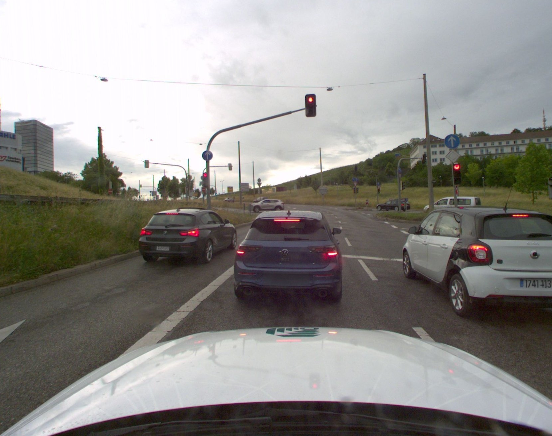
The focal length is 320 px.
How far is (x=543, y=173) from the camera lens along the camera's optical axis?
35.2m

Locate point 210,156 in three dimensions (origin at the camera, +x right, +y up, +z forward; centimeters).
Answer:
(-361, 341, 1824)

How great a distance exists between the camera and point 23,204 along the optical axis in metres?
8.66

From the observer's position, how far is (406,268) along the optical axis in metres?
7.01

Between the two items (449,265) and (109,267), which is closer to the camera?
(449,265)

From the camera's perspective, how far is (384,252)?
34.6 ft

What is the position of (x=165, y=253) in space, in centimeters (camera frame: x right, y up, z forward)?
(-272, -84, 817)

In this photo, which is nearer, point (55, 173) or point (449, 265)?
point (449, 265)

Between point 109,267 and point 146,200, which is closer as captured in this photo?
point 109,267

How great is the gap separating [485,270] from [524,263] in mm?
474

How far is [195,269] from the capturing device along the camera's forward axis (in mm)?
7980

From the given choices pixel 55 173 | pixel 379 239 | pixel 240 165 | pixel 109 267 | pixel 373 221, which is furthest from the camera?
pixel 55 173

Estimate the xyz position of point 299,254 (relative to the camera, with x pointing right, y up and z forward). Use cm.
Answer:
(36, -53, 478)

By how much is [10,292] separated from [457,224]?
7.48 m

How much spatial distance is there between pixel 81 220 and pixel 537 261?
10.4m

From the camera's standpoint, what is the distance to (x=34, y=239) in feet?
23.8

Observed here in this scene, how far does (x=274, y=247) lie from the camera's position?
4869mm

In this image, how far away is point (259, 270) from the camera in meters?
4.80

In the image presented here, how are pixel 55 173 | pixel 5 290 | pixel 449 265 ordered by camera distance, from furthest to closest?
1. pixel 55 173
2. pixel 5 290
3. pixel 449 265

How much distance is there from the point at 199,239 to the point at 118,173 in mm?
74461

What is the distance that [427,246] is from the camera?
18.4 ft

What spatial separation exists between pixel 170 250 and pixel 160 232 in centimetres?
52

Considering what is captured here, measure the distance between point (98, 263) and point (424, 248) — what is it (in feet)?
24.3
